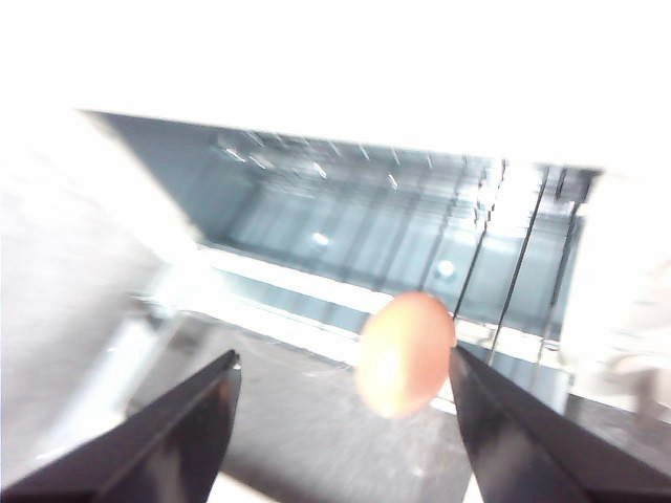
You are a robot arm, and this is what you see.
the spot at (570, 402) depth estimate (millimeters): 278
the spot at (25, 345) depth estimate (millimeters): 414
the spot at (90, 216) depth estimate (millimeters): 491
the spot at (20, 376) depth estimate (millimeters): 395
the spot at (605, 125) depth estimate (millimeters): 120
